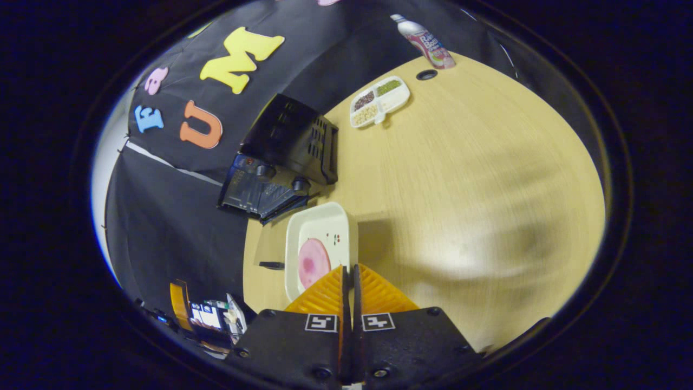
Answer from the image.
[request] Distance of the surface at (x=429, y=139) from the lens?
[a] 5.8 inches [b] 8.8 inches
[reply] b
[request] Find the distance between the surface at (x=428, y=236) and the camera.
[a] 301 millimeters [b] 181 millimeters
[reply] b
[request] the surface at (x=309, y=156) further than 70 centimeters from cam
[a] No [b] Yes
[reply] a
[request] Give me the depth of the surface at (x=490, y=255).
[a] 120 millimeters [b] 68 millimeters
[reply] a
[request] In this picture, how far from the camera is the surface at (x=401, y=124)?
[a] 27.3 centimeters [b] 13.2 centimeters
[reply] a
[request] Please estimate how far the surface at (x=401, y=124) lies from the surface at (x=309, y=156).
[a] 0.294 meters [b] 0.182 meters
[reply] b
